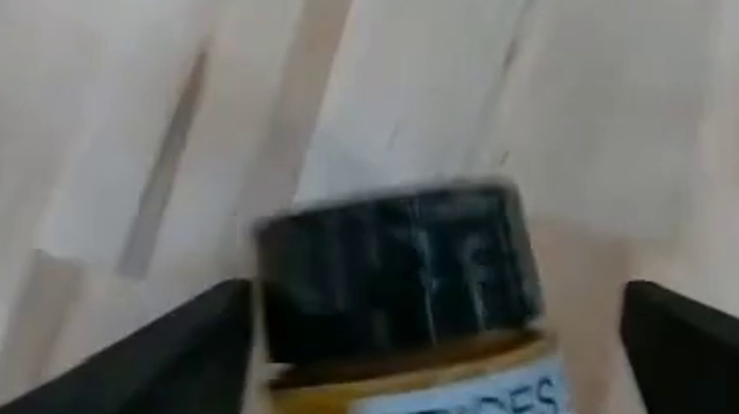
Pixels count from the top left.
Input: Next: the surface at <533, 233> or the surface at <470, 311>, which is closer to the camera? Tell me briefly.
Output: The surface at <470, 311> is closer to the camera.
Input: How far do you reckon the surface at <11, 21> is from the surface at <35, 235>? Tell me briefly.
Output: Somewhere around 1.6 inches.
Input: How far from the camera would you say the surface at <576, 268> is? Tell me briefly.
Output: That's 5.5 inches.
Input: Find which of the surface at <11, 21> and the surface at <139, 412> lies farther from the camera. Tell me briefly.
Output: The surface at <11, 21> is more distant.
Input: how far away is the surface at <470, 311> from the surface at <533, 233>
Tell me briefly.
Output: Close to 2.2 inches.
